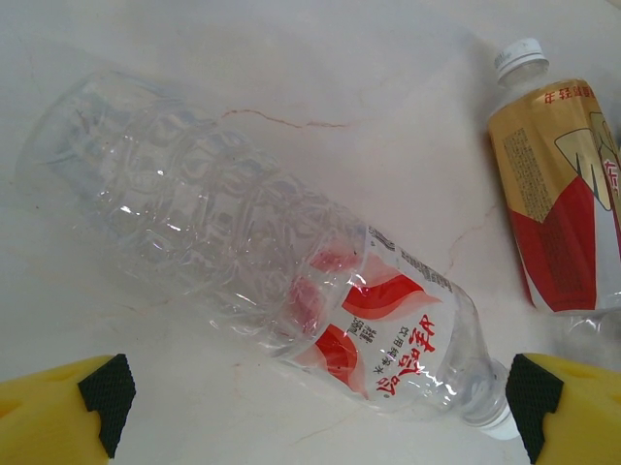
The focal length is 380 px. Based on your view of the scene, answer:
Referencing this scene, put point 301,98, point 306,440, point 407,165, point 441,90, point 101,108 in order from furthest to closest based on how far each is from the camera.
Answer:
point 441,90 → point 407,165 → point 301,98 → point 306,440 → point 101,108

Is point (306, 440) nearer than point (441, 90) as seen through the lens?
Yes

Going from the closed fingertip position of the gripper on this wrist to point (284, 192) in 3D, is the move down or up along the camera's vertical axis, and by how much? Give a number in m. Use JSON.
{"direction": "up", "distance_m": 0.049}

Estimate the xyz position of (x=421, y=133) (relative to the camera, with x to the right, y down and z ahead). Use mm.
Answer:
(75, -67, 257)

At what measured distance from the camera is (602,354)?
0.27 meters

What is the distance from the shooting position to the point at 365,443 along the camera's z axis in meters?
0.18

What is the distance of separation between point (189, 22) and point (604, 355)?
13.86 inches

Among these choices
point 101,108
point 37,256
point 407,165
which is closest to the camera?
point 101,108

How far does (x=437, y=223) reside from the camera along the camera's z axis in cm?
24.1

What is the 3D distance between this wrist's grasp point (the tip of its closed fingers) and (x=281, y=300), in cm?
3.8

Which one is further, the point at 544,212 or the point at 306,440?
the point at 544,212

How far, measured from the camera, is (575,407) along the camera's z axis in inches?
2.78

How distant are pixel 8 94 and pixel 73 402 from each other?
15.2cm

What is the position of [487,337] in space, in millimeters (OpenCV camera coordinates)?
(109, 65, 234)

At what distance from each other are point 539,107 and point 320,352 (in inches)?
8.25

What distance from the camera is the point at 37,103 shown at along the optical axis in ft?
0.54

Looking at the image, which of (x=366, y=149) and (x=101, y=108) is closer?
(x=101, y=108)

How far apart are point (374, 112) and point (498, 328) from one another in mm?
158

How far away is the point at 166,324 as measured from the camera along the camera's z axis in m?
0.16

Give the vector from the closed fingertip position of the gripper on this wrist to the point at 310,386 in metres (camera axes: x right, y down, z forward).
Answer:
(-0.002, 0.039, 0.088)

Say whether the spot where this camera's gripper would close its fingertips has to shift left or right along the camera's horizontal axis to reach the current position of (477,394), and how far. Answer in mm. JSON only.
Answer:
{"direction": "right", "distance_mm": 69}

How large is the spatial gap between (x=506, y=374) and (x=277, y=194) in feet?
0.45

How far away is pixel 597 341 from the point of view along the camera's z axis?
274 mm

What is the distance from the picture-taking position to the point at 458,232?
247 mm

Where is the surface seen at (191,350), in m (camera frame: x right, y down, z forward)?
(-0.052, 0.051, 0.165)

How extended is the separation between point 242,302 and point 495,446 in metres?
0.18

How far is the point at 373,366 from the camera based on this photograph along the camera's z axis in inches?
5.26
